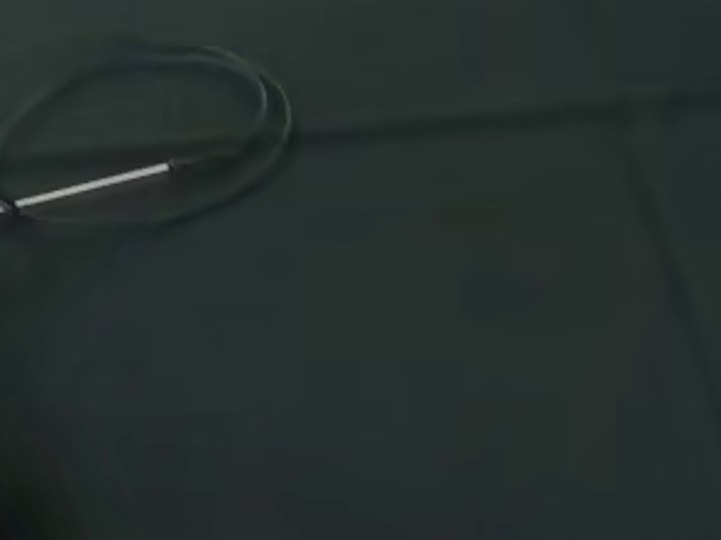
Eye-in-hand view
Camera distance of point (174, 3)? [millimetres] 886 mm
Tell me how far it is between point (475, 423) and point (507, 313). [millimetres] 66 mm
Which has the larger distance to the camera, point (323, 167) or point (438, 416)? point (323, 167)
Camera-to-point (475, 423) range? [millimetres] 629 mm
